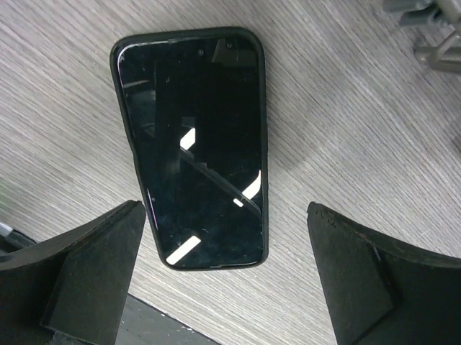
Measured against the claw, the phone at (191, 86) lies left.
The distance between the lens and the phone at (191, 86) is 142 millimetres.
